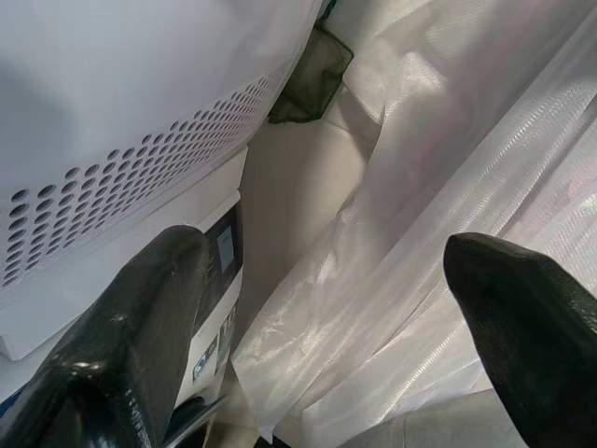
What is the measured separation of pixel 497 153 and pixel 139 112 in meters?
0.24

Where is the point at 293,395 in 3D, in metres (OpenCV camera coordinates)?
(-0.010, 0.220, 0.474)

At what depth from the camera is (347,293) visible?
0.39 m

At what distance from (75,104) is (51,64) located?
13 mm

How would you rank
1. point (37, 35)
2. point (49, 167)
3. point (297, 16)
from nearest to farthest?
point (37, 35), point (49, 167), point (297, 16)

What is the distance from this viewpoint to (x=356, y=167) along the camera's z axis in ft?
1.34

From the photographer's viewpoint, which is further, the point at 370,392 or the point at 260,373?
the point at 260,373

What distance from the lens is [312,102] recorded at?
1.288ft

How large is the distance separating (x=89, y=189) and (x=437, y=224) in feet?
0.84

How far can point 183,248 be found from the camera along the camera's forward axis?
3.27 inches

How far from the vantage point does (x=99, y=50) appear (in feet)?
0.33

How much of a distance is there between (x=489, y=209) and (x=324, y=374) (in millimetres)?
268

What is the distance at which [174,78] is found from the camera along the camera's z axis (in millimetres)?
140

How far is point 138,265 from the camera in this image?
0.07m

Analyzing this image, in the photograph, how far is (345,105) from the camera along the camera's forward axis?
1.259 feet

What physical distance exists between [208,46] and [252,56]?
1.85 inches

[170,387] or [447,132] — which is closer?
[170,387]

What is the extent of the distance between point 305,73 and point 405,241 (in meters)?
0.20

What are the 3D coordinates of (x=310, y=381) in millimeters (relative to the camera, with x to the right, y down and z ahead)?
(11, 192, 451)

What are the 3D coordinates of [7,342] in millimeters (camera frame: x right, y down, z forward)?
(-129, 53, 165)

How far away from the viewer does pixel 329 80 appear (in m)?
0.38

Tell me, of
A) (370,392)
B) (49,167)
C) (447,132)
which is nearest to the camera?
(49,167)

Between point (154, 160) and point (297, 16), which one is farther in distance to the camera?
point (297, 16)
